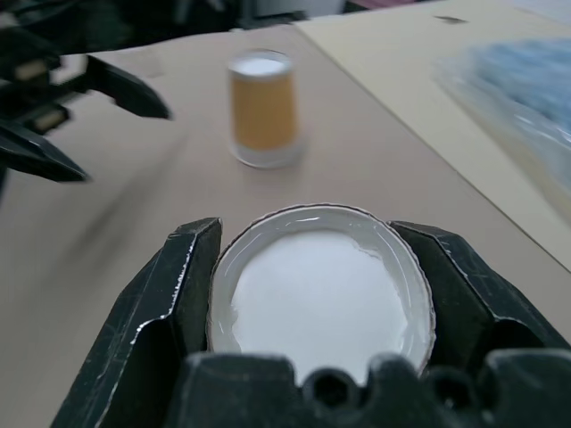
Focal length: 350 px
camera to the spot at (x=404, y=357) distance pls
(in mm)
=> I'd estimate 69 mm.
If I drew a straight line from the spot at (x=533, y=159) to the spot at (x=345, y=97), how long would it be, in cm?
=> Roughly 21.1 cm.
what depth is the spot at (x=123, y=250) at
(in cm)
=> Looks like 27.1 cm.
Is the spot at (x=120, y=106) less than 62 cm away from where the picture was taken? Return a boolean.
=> true
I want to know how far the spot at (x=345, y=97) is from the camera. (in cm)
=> Its depth is about 43.3 cm.
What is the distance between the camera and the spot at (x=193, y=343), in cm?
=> Depth: 6.7 cm.
